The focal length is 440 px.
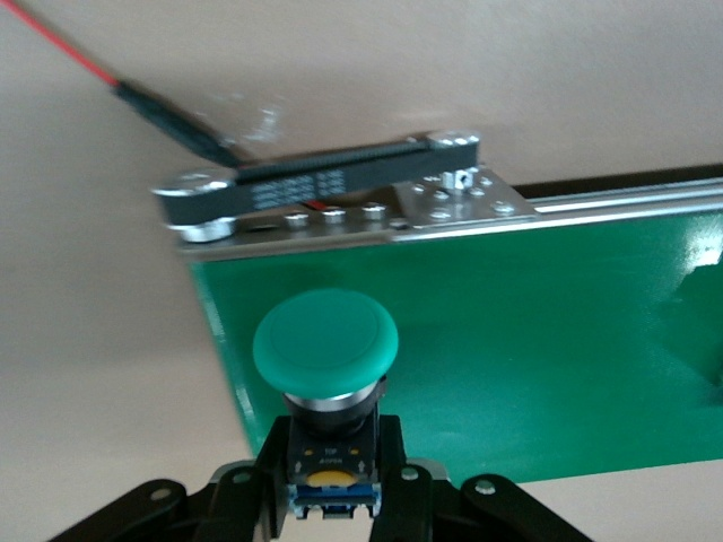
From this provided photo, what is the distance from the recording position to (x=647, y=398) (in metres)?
0.205

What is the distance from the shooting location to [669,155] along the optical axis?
22.4 centimetres

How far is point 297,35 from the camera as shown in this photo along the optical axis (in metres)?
0.186

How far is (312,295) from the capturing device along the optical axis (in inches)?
5.36

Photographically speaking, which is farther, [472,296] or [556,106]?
[556,106]

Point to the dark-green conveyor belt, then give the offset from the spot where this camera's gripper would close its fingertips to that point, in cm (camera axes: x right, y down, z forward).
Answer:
(542, 338), offset (8.6, -3.6, 2.1)

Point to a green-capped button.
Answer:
(327,350)

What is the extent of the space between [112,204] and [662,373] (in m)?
0.274

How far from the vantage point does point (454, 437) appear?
0.688 ft

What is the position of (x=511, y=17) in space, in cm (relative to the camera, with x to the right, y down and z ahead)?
(6.3, -11.2, 18.8)

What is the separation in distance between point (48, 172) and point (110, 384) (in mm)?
134

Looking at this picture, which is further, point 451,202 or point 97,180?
point 97,180

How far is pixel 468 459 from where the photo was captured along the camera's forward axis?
8.56 inches

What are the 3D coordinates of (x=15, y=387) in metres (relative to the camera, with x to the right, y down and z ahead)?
(-0.215, 0.069, 0.267)

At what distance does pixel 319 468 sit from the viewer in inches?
4.94

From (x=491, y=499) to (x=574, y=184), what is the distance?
0.178 meters

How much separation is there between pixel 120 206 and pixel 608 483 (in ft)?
1.341

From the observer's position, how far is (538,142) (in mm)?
215

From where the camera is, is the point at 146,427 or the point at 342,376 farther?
the point at 146,427
